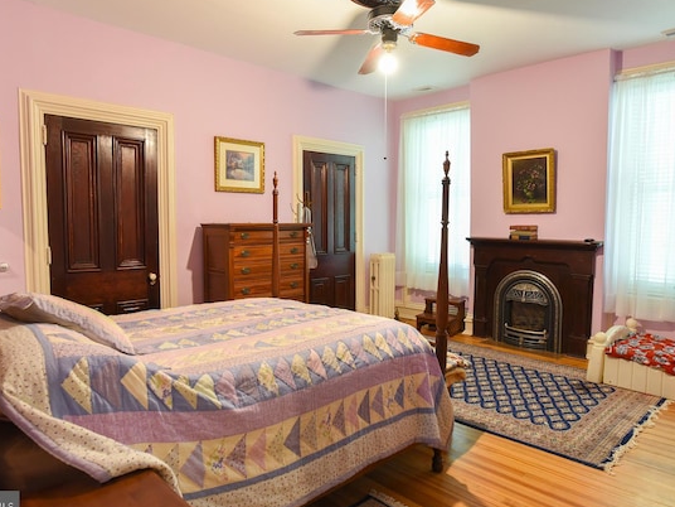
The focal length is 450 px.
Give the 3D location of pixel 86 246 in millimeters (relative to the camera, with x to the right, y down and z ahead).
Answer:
(-1948, -54, 3509)

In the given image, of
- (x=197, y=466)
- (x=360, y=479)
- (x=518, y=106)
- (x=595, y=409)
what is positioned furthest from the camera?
(x=518, y=106)

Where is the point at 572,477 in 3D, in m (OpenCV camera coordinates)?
(1.24, 1.18, 2.41)

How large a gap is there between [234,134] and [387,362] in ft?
9.98

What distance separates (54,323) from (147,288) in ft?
8.07

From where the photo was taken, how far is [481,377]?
3862 mm

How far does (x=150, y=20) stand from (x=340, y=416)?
327 centimetres

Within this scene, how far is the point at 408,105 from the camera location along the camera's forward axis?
5964 millimetres

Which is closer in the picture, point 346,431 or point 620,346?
point 346,431

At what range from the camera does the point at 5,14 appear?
3.06 m

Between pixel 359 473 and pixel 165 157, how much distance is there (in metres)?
3.06

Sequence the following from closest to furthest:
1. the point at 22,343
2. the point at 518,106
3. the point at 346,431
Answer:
the point at 22,343 → the point at 346,431 → the point at 518,106

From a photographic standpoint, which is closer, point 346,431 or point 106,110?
point 346,431

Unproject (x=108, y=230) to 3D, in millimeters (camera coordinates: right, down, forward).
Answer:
(-1829, -187, 3622)

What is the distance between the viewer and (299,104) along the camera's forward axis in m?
4.96

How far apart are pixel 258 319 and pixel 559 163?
3658mm

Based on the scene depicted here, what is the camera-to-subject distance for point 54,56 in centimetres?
329

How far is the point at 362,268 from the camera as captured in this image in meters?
5.79

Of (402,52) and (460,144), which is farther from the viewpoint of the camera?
(460,144)

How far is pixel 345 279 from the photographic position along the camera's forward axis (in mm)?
5628

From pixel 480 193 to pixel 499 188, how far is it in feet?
0.73

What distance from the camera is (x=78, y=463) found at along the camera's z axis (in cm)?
107

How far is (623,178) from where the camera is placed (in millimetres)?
4244
